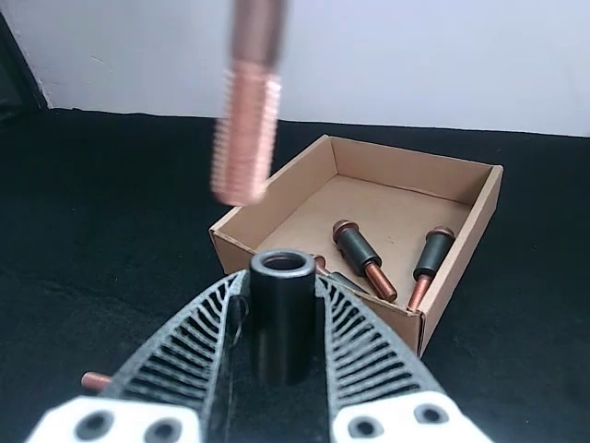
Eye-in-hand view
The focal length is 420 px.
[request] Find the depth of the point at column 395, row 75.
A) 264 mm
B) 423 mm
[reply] B) 423 mm
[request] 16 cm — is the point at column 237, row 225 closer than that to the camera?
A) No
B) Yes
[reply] A) No
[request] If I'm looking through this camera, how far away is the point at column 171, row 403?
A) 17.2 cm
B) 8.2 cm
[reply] B) 8.2 cm
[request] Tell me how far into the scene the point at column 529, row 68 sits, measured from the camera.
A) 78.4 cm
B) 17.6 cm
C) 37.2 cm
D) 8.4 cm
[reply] C) 37.2 cm
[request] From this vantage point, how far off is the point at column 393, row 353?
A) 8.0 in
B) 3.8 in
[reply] B) 3.8 in
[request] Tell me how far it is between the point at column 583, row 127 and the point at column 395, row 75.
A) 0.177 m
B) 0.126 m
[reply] A) 0.177 m
